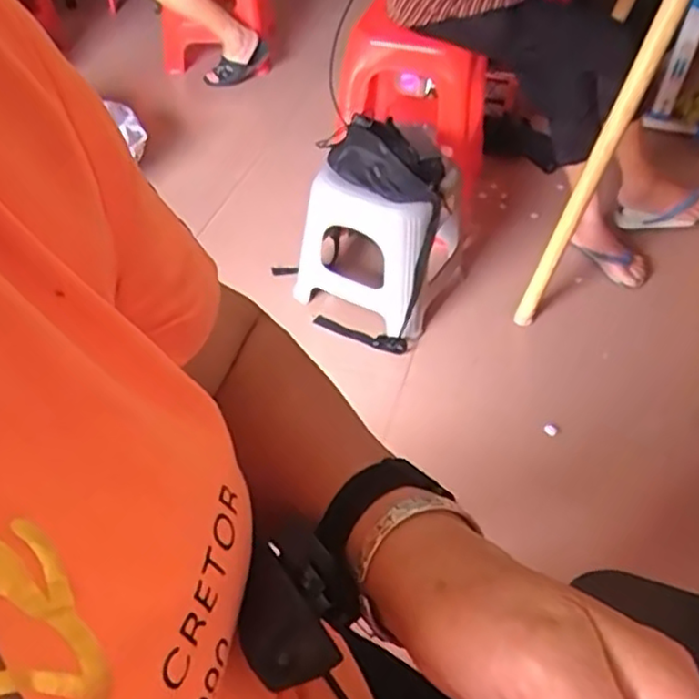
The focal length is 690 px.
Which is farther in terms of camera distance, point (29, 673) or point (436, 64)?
point (436, 64)

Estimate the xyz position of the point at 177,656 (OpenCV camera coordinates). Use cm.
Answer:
(-5.2, 9.3, 20.8)

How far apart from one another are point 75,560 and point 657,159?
230.4 cm

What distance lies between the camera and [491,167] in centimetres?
195.5

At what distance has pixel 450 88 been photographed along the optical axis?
4.883 ft

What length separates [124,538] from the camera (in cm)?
20.8

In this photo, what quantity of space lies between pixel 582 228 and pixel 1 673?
5.586 ft

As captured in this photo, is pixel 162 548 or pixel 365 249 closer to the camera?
pixel 162 548

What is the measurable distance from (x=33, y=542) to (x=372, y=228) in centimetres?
119.3

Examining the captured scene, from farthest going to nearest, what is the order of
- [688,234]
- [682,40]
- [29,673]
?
[682,40] > [688,234] > [29,673]

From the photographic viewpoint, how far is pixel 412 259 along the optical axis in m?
1.367

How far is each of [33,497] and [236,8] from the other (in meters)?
2.207

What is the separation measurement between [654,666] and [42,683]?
0.161 metres

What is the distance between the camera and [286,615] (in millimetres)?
238

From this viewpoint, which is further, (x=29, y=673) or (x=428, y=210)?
(x=428, y=210)

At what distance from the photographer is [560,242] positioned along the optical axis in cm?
147.1

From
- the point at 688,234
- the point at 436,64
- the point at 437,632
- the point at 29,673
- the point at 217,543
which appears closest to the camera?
the point at 29,673

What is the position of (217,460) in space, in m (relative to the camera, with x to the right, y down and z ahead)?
(-0.048, 0.040, 0.250)

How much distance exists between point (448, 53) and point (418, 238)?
41.4 centimetres

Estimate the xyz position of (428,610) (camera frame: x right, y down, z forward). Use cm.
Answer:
(2.5, 8.2, 21.7)

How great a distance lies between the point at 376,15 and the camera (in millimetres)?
1422

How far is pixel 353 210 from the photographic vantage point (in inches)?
53.05

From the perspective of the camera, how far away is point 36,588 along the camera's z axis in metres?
0.184
